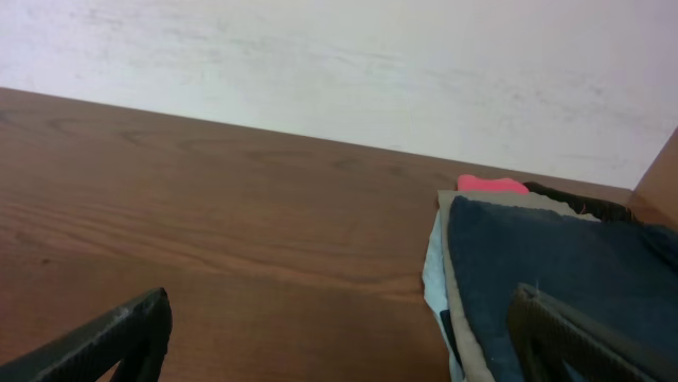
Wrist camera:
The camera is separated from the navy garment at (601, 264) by thirty-six centimetres.
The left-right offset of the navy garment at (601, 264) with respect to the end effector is twenty-eight centimetres right.
